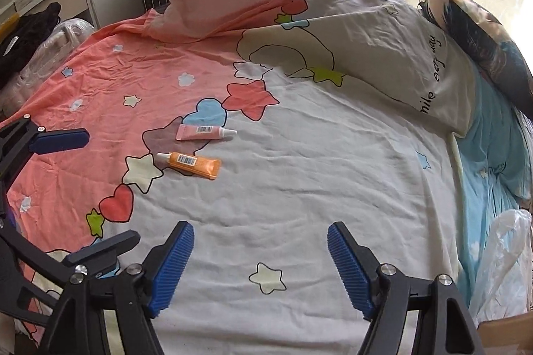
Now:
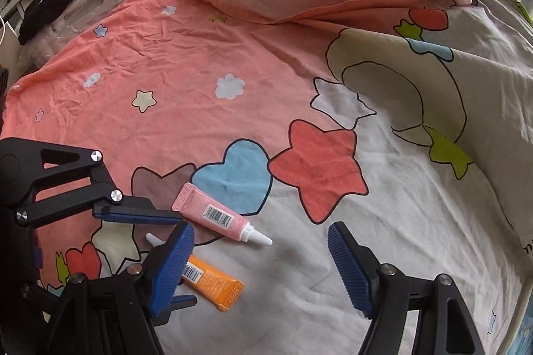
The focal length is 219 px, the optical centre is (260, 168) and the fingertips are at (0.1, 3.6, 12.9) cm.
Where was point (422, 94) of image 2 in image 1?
[301, 51]
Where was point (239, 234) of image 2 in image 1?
[219, 132]
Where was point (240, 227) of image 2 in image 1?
[218, 129]
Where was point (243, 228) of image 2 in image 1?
[219, 129]
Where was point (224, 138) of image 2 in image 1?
[193, 101]
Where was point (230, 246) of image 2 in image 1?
[215, 144]
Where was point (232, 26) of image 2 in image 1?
[173, 48]
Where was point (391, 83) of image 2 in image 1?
[280, 52]
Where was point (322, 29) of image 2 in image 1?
[231, 35]
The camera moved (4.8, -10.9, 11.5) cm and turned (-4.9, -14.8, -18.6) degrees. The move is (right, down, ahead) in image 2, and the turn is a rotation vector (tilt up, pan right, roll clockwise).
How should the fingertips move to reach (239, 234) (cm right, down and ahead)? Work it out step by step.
Match in image 1: (219, 132)
Lens distortion: small
Corrected for the turn = (219, 132) rotated by (4.9, 14.8, 18.6) degrees = (292, 111)
Disparity in y = 111 − 234 = -123 px
Pixels from centre = 111 − 168 = -57 px
Depth = (focal length × move down − pixels from centre × move ahead) / disparity = (219 × (-10.9) − (-57) × 11.5) / (-123) = (-2387.1 − (-655.5)) / (-123) = -1731.6 / (-123) = 14.1 cm
Right of the camera ≈ -1.4 cm
Down from the camera ≈ 4.4 cm
Offset = (right, down, depth) − fingertips = (-1.4, 4.4, 14.1) − (0.1, 3.6, 12.9) = (-1.5, 0.8, 1.2) cm
Would the fingertips close on that exact spot? maybe
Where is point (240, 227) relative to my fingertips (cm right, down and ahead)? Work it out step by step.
Match in image 1: (218, 129)
Lens distortion: small
Corrected for the turn = (218, 129) rotated by (4.9, 14.8, 18.6) degrees = (292, 108)
Disparity in y = 108 − 227 = -119 px
Pixels from centre = 108 − 168 = -60 px
Depth = (focal length × move down − pixels from centre × move ahead) / disparity = (219 × (-10.9) − (-60) × 11.5) / (-119) = (-2387.1 − (-690)) / (-119) = -1697.1 / (-119) = 14.3 cm
Right of the camera ≈ -1.4 cm
Down from the camera ≈ 4.0 cm
Offset = (right, down, depth) − fingertips = (-1.4, 4.0, 14.3) − (0.1, 3.6, 12.9) = (-1.5, 0.4, 1.4) cm
Would the fingertips close on that exact spot? maybe
